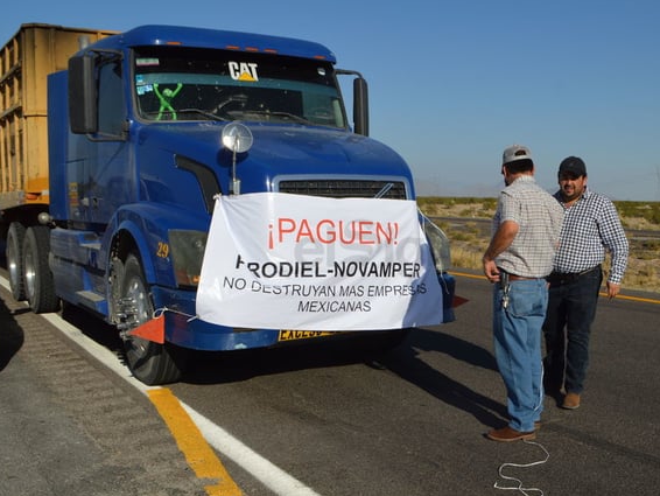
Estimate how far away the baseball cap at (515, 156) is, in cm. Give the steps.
Edges: (502, 158), (531, 153)
Actual size ≈ 19.1 cm
Size in the image = √((531 − 502)² + (158 − 153)²) = 29 px
Focal length ≈ 840 px
Distance = focal length × actual size / size in the image = 840 × 19.1 / 29 = 553.2 cm
